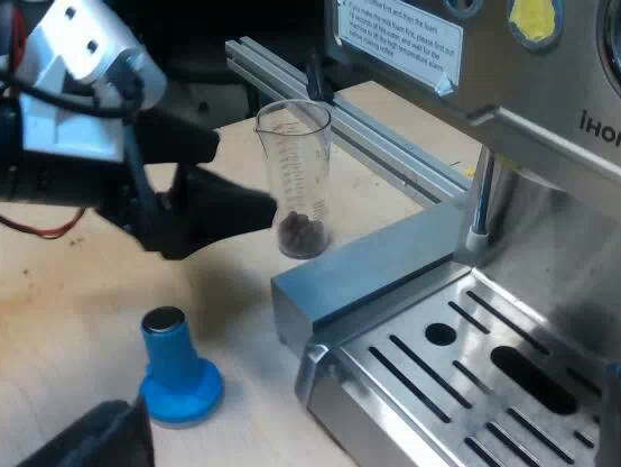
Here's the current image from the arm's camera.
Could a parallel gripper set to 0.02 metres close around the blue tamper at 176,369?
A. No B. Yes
A
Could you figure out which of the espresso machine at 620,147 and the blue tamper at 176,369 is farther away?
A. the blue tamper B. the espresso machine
A
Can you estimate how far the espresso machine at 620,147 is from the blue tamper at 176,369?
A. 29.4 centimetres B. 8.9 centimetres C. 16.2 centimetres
A
